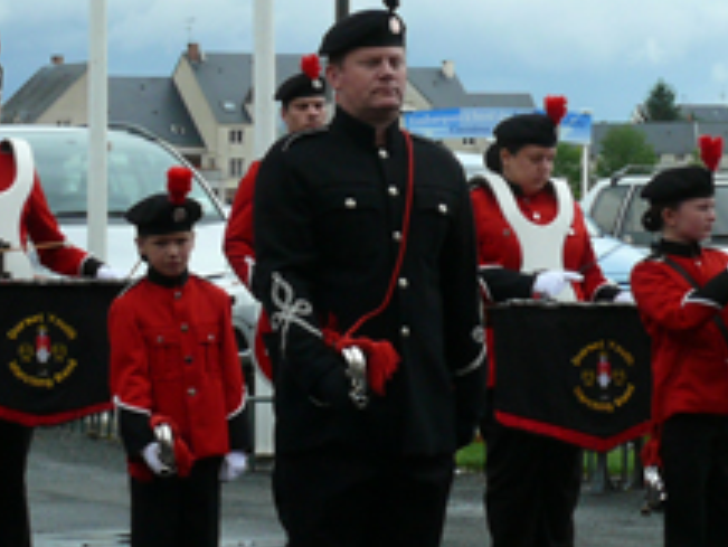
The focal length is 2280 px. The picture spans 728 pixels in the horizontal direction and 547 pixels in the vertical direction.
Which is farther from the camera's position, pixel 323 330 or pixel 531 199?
pixel 531 199

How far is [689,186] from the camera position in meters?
8.52

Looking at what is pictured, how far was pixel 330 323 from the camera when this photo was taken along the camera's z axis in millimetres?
6470

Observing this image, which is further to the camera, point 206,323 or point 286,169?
point 206,323

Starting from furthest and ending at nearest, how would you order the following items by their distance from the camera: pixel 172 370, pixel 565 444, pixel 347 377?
pixel 565 444 > pixel 172 370 > pixel 347 377

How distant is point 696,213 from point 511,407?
1609mm

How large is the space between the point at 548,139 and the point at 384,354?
3728 mm

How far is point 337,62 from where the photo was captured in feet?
21.5

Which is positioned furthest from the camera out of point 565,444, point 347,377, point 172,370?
point 565,444

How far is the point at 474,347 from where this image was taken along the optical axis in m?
6.67

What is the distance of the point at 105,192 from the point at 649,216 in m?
8.08

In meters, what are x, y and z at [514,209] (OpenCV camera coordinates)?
(0.66, -0.28, 10.01)

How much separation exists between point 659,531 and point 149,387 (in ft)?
15.8

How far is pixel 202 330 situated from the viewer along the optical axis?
8.32 m

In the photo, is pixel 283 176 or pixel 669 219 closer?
pixel 283 176

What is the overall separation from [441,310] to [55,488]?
8169mm

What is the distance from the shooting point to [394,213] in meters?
6.49

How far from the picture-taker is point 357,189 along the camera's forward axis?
647 cm

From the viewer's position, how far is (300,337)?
249 inches

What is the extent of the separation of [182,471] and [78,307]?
149cm

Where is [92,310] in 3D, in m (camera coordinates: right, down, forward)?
(-1.10, 0.15, 9.25)

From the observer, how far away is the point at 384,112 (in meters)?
6.49

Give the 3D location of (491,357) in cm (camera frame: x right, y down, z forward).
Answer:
(55, 36, 992)
